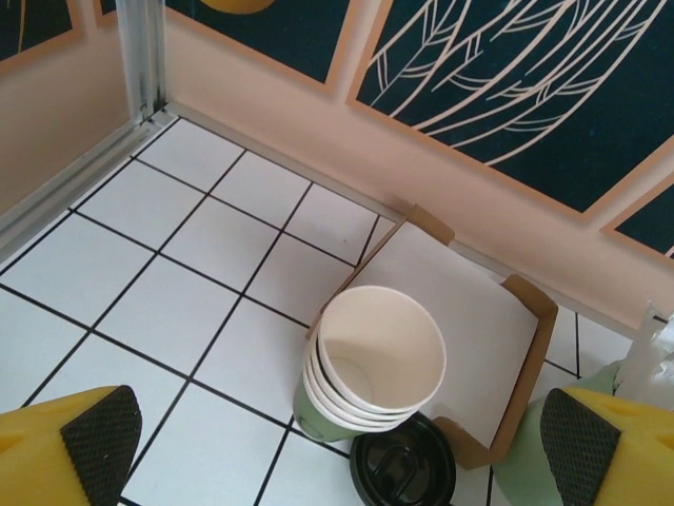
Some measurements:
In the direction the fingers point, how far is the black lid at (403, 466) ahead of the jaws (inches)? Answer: 6.9 in.
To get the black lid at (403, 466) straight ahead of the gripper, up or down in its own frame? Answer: Down.
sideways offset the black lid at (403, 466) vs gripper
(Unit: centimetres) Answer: Right 5.8 cm.
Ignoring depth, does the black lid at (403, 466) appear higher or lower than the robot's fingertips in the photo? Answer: Lower.
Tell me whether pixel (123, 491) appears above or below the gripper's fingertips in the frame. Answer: Below.
